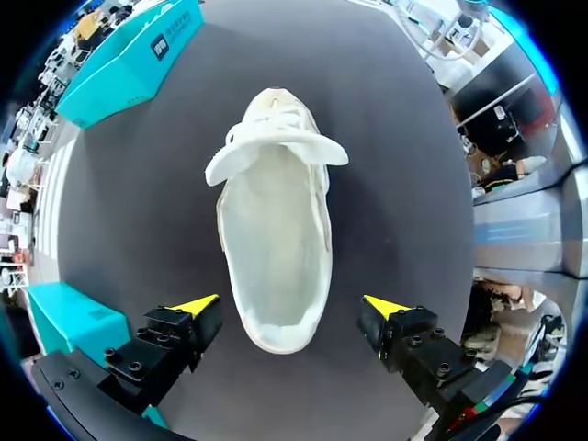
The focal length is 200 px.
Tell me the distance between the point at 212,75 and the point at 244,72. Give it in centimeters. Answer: Approximately 6.2 cm.
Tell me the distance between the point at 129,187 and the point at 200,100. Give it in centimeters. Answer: Approximately 18.9 cm.
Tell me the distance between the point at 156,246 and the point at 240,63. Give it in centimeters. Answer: Approximately 35.1 cm.
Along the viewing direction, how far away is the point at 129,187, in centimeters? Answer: The camera is 23.4 cm from the point at 129,187.
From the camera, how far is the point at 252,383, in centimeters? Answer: It's about 21.8 cm away.
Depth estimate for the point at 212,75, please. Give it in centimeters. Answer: I'd estimate 25.8 cm.
